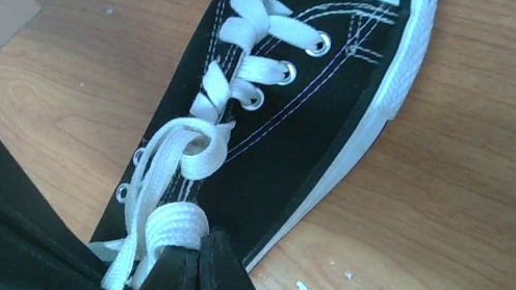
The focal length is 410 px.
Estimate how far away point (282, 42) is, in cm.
15.7
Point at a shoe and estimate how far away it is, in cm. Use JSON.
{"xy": [300, 63], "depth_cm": 15.6}
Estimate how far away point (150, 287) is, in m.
0.067
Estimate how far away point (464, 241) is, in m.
0.146
